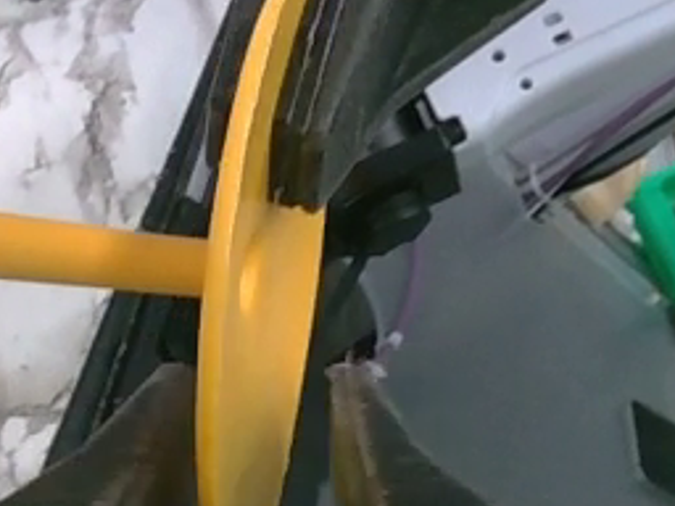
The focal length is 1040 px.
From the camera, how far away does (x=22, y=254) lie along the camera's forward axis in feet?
0.422

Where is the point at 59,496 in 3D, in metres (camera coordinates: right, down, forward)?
(-0.026, 0.023, 0.095)

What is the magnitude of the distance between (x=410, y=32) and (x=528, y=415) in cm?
58.3

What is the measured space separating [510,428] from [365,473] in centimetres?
59.8

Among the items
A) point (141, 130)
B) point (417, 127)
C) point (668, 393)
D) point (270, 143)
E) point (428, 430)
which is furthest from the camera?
point (668, 393)

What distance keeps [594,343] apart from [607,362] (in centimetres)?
1.9

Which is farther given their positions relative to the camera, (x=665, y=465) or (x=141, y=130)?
(x=665, y=465)

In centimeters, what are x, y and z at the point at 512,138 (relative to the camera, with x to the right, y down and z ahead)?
(8.4, -5.5, 50.0)

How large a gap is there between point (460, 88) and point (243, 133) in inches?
14.70

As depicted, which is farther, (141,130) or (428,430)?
(428,430)

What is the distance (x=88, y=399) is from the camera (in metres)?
0.456

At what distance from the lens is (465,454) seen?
0.632 meters

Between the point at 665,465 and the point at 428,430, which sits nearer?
the point at 428,430

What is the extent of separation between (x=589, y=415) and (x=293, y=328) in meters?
0.663

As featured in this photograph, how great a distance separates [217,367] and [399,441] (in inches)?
0.85

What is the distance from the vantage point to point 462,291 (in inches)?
28.48

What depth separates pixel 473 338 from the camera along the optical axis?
703mm

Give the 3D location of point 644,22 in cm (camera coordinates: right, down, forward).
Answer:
(13.8, -10.4, 46.8)

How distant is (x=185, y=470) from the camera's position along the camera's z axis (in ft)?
0.387

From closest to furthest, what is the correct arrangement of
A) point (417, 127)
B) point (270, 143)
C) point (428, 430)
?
point (270, 143)
point (417, 127)
point (428, 430)

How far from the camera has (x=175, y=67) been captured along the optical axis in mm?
618

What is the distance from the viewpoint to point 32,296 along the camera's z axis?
1.512 feet

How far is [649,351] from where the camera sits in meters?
0.894
